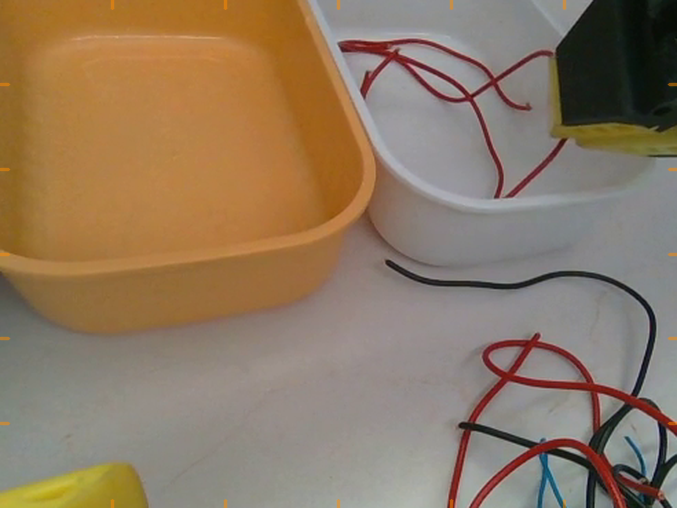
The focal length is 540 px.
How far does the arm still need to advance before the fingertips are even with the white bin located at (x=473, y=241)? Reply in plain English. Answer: 18.5 cm ahead.
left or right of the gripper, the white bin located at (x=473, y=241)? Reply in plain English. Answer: The answer is right.
